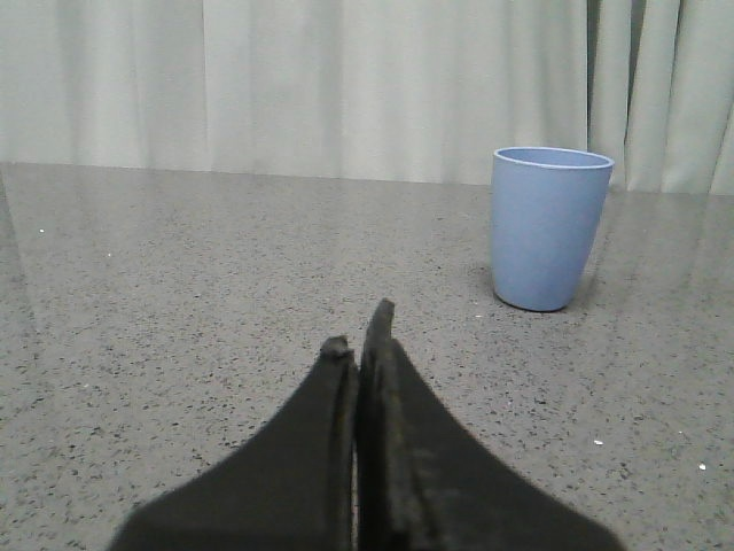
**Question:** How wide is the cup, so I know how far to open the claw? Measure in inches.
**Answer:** 2.7

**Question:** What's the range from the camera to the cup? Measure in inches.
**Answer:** 14.0

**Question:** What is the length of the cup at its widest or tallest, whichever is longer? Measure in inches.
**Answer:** 4.8

